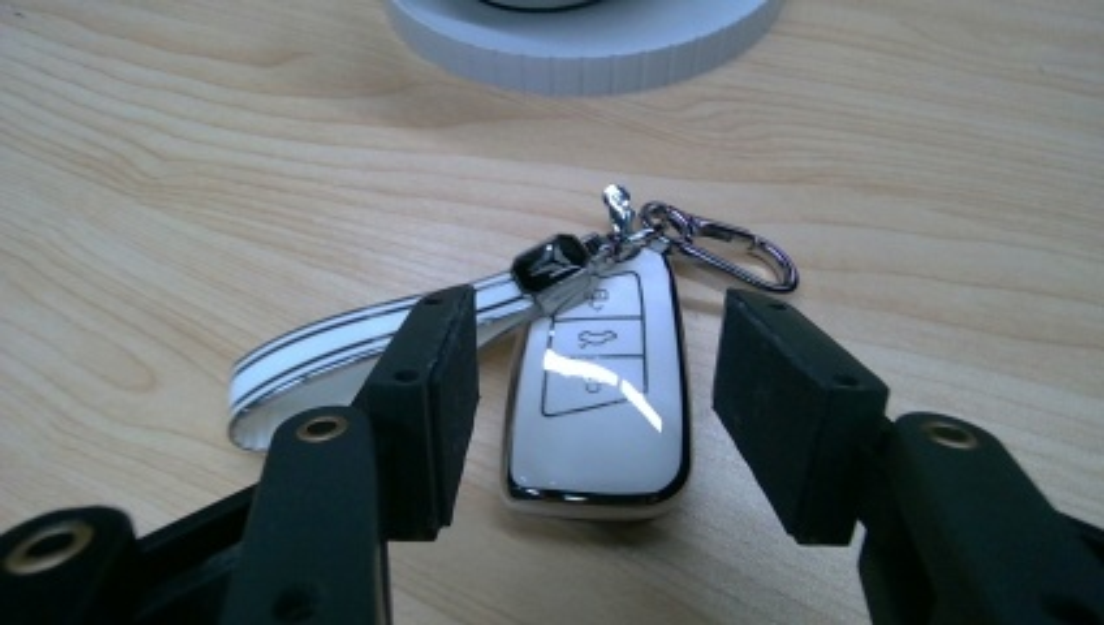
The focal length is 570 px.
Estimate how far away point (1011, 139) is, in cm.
17.9
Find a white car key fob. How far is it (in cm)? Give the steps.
Location: (594, 449)
Edges: (596, 287), (596, 516)
Size in pixels = 516 - 287 = 229 px
True size: about 4.8 cm
Depth = focal length * true size / size in pixels = 570 * 4.8 / 229 = 11.9 cm
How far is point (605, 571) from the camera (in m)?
0.12
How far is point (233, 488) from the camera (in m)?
0.13
